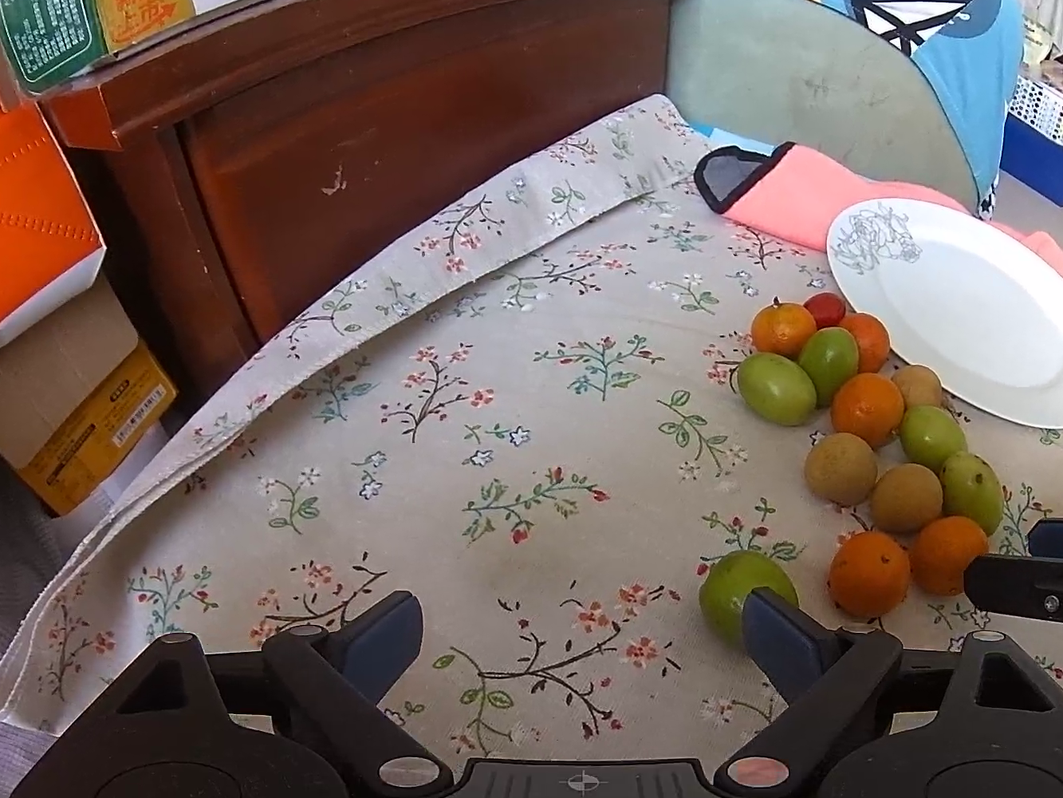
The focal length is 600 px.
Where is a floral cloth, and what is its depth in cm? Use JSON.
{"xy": [506, 427], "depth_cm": 25.1}
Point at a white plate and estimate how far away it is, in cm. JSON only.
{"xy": [967, 305], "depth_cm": 30.4}
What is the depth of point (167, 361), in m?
0.34
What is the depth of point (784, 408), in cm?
23.8
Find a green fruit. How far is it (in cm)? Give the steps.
Location: (742, 571)
Edges: (705, 618), (781, 566)
Size in the image = sqrt((781 - 705)**2 + (618 - 566)**2) = 92 px
Actual size ~ 3.0 cm
Distance from the camera = focal length * actual size / size in the image = 600 * 3.0 / 92 = 19.6 cm
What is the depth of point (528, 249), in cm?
32.7
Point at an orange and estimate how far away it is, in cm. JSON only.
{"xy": [870, 571], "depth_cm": 18.1}
